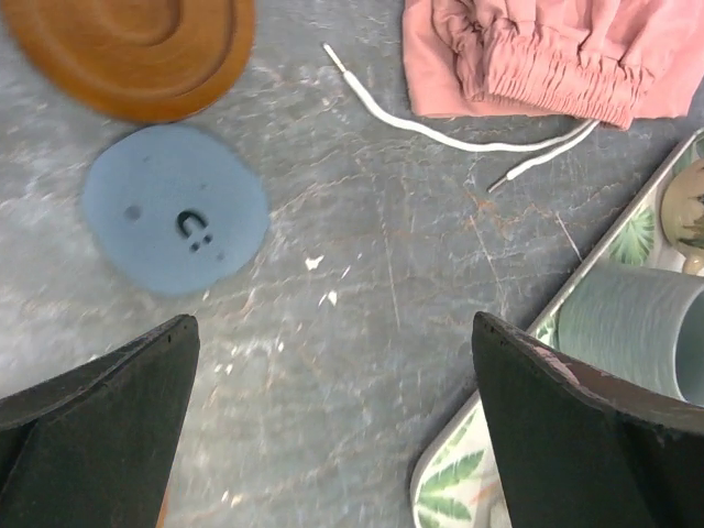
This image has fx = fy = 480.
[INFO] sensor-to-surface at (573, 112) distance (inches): 12.1
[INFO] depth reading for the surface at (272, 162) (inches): 10.1
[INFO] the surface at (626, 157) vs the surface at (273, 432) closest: surface at (273, 432)
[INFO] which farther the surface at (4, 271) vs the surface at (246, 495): surface at (246, 495)
